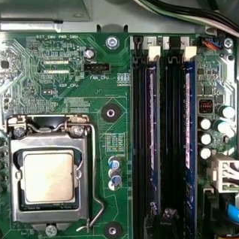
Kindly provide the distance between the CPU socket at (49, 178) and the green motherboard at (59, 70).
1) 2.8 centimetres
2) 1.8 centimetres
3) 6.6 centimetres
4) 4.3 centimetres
3
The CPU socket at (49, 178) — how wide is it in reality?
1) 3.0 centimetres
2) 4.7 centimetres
2
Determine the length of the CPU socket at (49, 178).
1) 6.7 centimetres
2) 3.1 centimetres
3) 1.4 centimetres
1
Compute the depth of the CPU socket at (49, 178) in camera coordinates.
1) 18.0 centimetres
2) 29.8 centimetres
1
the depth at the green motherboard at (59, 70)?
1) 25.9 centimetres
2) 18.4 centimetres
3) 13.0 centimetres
2
